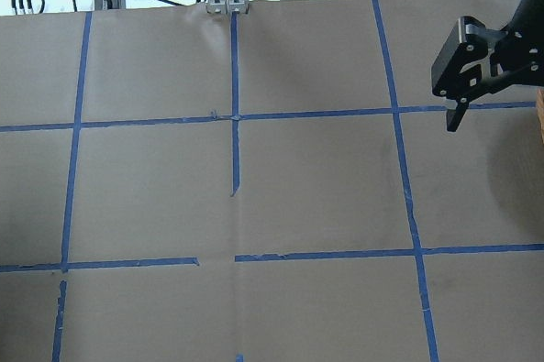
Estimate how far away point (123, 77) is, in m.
1.031
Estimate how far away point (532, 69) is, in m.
0.466
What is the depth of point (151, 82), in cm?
102.6
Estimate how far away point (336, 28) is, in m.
1.044
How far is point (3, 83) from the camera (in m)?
1.037
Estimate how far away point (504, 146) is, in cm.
93.7
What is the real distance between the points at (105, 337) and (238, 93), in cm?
43.4
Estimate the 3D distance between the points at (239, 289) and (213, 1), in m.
0.498
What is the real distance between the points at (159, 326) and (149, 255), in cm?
10.7
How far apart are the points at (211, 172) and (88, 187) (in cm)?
18.3
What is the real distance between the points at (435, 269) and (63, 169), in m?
0.554
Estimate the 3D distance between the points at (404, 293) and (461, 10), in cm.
51.8
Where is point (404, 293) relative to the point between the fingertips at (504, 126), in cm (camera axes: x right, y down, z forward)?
-0.4, 15.6, 29.5
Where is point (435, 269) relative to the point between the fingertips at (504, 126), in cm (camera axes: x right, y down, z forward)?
4.2, 12.4, 30.8
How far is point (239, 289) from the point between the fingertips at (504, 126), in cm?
41.0
